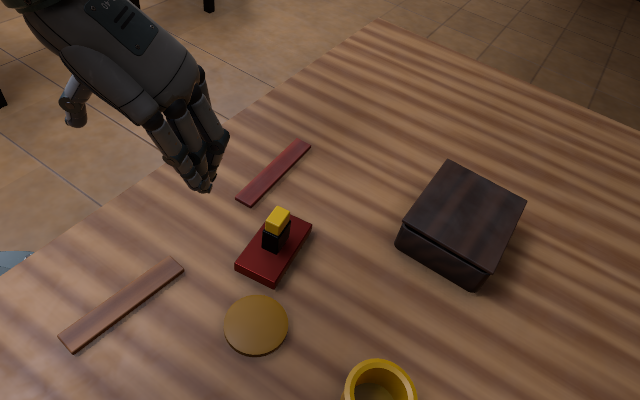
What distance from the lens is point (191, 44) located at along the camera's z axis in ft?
7.411

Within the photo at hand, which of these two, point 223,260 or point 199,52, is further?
point 199,52

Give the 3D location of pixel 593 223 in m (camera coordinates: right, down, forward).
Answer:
(0.446, 0.038, 0.731)

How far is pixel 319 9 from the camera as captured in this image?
270.2cm

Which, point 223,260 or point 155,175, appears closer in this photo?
point 223,260

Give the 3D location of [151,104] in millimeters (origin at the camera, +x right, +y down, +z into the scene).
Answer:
(-107, -61, 286)

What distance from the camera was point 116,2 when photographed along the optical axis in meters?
0.278

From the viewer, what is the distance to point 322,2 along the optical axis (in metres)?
2.769

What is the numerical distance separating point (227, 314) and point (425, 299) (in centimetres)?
25.6

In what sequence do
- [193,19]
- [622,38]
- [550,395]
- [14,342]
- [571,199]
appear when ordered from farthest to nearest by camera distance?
[622,38], [193,19], [571,199], [550,395], [14,342]

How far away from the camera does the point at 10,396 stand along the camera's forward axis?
45.0cm

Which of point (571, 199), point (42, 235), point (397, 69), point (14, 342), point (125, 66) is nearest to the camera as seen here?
point (125, 66)

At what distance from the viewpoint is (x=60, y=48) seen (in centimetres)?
26.2

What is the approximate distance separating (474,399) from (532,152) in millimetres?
502

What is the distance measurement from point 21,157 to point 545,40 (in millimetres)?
2925

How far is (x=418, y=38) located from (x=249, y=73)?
1.256 metres

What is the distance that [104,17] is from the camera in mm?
268

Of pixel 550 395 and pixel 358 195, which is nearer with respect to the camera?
pixel 550 395

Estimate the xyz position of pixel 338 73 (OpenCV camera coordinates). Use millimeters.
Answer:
(38, -260, 921)

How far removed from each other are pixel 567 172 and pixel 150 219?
711 millimetres

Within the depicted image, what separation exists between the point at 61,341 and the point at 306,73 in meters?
0.638

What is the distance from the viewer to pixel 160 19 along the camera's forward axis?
7.796ft

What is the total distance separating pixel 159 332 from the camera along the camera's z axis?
0.514 meters
